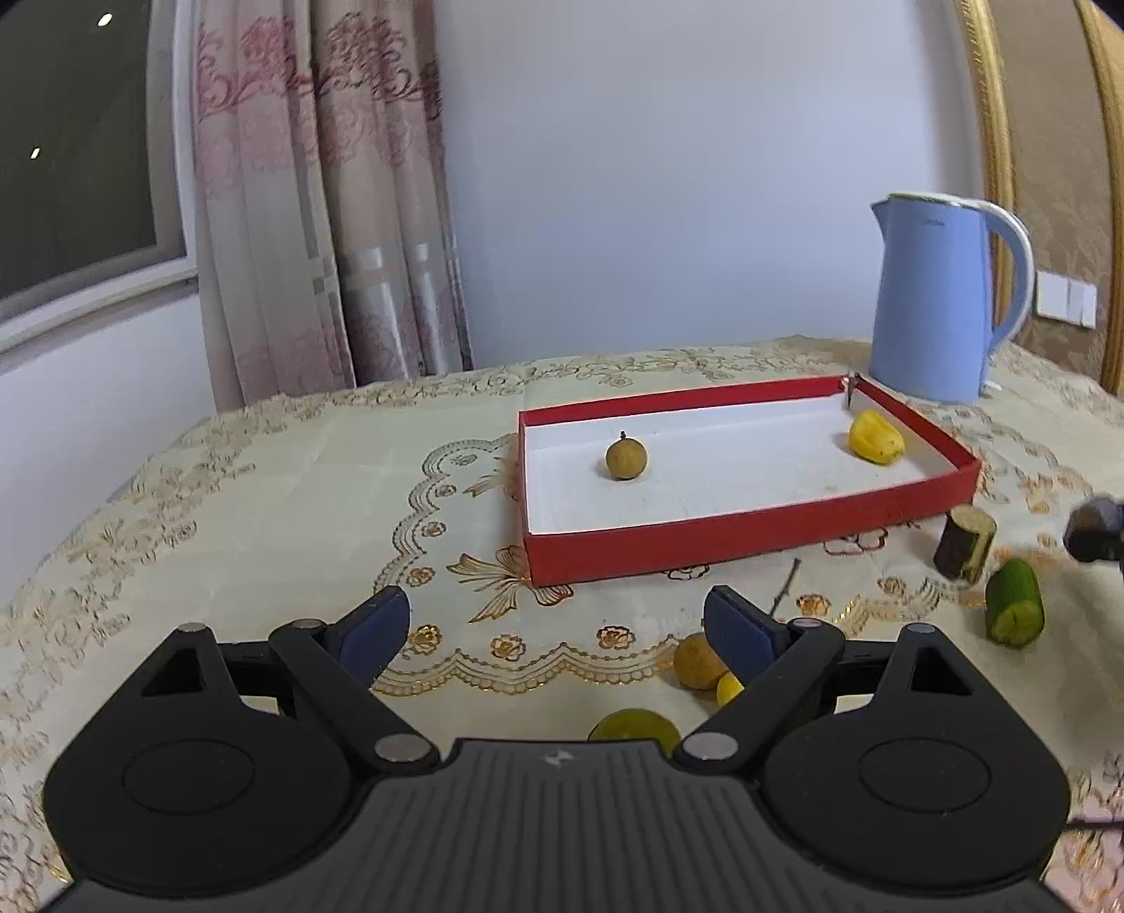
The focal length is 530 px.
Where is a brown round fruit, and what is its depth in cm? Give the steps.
Pixel: (626, 457)
Edge pixels: (611, 477), (640, 441)
Size in pixels = sqrt((640 - 611)^2 + (477 - 441)^2) = 46 px
Real size: about 3.3 cm
Distance from the camera = focal length * real size / size in pixels = 530 * 3.3 / 46 = 38.0 cm
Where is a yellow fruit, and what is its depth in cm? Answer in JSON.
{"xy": [875, 439], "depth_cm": 35.6}
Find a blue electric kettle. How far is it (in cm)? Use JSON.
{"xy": [935, 299], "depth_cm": 44.1}
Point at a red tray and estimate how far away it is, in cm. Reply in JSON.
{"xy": [738, 538], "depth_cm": 27.7}
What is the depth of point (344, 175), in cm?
77.9
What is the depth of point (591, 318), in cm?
126.1
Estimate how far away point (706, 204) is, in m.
1.046
